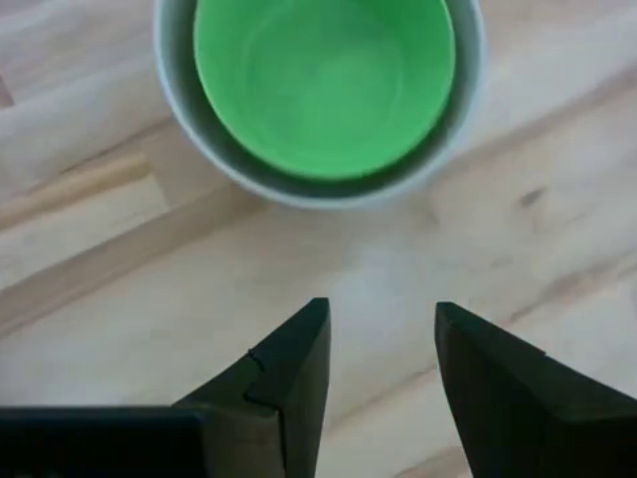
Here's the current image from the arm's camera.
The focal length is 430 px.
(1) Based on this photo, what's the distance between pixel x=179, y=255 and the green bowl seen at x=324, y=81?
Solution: Around 13.4 centimeters.
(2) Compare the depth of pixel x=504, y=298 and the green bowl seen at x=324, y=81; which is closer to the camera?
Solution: The green bowl seen at x=324, y=81 is closest.
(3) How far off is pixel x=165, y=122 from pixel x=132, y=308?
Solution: 11.3 centimeters
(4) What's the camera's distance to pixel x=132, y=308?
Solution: 26.5 centimeters, roughly.
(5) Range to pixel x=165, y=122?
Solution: Roughly 26.0 centimeters.
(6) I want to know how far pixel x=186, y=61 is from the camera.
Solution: 19.7 centimeters.
